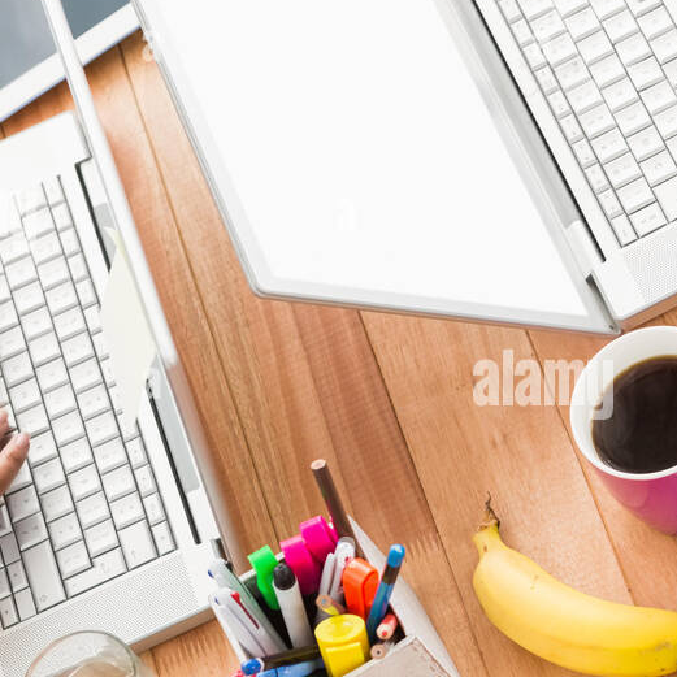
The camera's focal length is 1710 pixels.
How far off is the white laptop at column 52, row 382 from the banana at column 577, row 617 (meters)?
0.299 m
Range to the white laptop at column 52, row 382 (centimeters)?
84.8 cm
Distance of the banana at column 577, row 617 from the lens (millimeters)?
743 mm
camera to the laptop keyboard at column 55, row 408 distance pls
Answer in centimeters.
84.2 cm
